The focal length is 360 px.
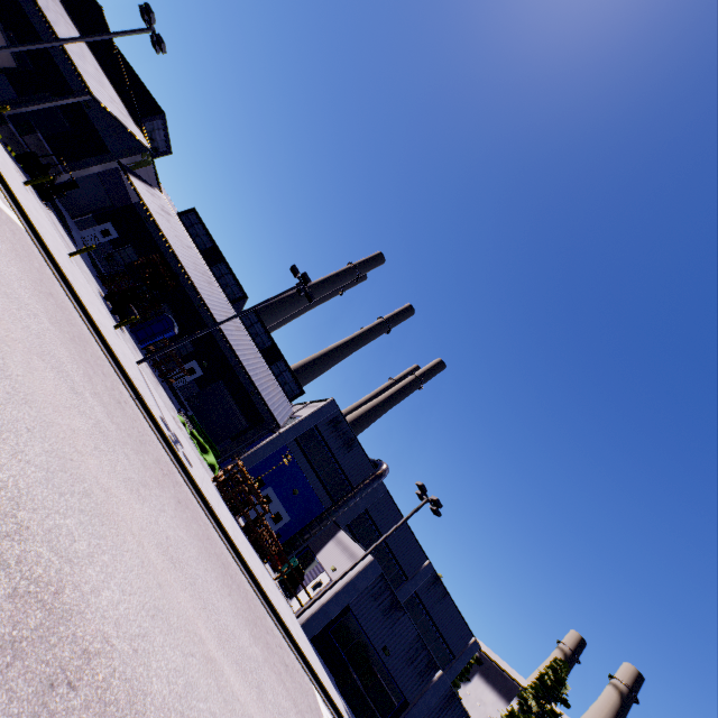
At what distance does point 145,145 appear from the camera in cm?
2764

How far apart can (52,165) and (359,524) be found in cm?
3241

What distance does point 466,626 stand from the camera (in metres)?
30.8

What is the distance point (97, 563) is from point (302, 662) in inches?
528

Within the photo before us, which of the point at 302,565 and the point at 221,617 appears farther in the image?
the point at 302,565

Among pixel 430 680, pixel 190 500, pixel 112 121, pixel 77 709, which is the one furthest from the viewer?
pixel 112 121

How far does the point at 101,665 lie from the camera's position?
3.74 meters

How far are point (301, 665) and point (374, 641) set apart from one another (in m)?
7.73

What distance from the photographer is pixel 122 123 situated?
24906mm

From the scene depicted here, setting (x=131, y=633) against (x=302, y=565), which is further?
(x=302, y=565)

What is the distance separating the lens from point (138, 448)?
10.1 meters

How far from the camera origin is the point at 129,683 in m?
3.98

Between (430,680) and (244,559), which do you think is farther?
(430,680)

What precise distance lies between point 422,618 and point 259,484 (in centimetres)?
1785

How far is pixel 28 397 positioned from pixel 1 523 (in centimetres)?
286

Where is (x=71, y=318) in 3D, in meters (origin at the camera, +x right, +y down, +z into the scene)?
(-9.33, -1.33, 11.64)

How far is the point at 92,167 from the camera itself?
2669 cm

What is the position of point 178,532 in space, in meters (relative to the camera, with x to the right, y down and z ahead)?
(-4.55, 4.38, 9.08)

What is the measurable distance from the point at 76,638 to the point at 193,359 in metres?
31.8

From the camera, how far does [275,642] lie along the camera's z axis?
12195mm

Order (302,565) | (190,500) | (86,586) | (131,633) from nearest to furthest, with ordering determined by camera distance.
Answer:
(86,586) → (131,633) → (190,500) → (302,565)

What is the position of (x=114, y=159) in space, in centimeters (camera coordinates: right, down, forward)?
(-1852, -1512, 2725)

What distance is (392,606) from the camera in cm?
2069
